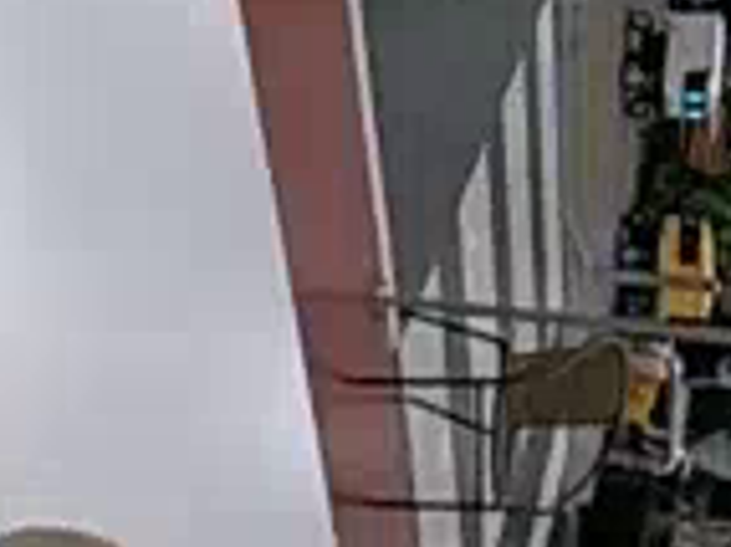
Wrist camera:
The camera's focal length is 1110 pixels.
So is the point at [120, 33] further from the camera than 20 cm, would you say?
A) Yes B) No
A
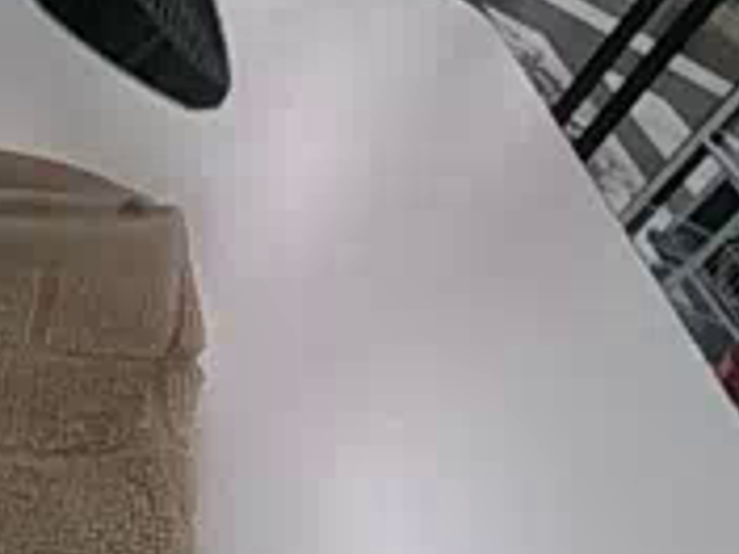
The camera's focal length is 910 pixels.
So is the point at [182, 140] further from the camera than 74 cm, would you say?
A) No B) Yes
A
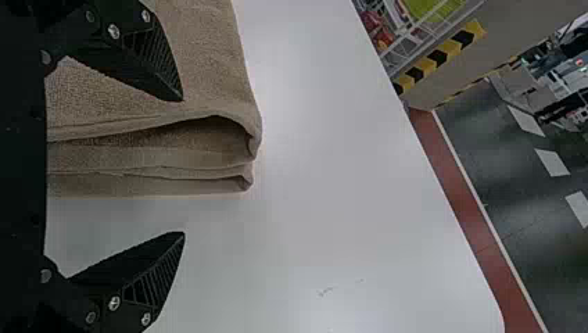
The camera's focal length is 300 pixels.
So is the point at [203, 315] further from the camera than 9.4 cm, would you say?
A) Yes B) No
A
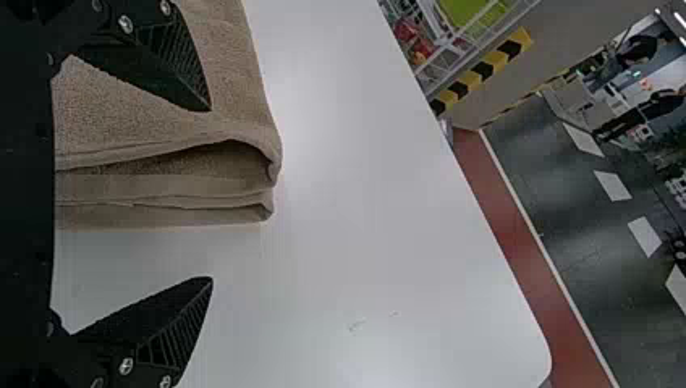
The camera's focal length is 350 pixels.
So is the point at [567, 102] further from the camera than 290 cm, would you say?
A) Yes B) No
A
